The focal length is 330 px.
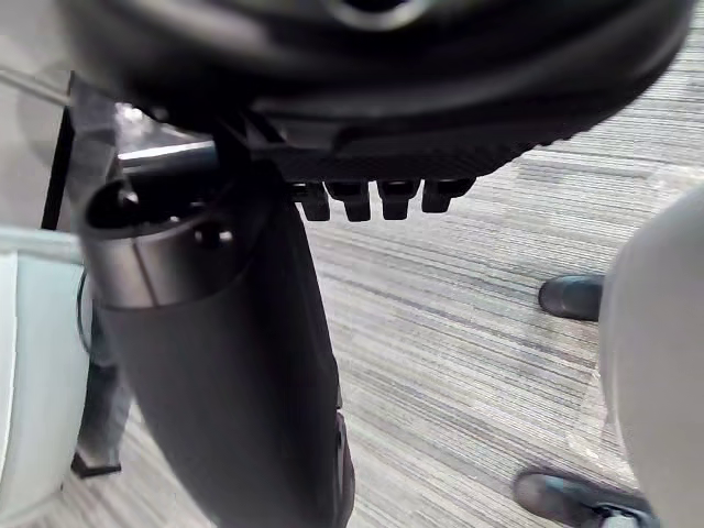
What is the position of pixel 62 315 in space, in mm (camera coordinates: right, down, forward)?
(-697, 107, 767)

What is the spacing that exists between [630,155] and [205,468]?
62.2 centimetres

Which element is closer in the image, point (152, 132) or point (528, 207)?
point (152, 132)

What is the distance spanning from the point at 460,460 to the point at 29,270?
0.960 m

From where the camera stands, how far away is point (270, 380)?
5.4 centimetres

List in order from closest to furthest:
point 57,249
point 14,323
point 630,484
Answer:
1. point 630,484
2. point 14,323
3. point 57,249

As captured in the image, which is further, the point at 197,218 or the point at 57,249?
the point at 57,249

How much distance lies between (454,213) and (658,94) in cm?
32.4

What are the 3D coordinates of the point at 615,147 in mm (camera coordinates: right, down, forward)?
(376, -178, 479)

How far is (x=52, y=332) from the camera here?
746 mm

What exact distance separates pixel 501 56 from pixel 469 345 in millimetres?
552

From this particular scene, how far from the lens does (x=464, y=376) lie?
0.547 meters

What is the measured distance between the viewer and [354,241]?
657 millimetres

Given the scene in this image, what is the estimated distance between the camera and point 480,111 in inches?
1.97

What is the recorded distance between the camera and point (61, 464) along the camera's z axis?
814 millimetres

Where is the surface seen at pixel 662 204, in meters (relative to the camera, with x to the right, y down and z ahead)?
(0.420, -0.090, 0.451)

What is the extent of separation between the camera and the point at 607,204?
478mm

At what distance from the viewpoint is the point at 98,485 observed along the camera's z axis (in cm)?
99.4

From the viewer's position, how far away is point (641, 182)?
46.3 cm

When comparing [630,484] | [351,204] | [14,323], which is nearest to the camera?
[351,204]

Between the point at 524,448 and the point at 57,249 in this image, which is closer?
the point at 524,448

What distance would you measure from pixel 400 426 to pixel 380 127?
622 mm

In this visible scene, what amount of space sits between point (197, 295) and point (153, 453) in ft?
3.627
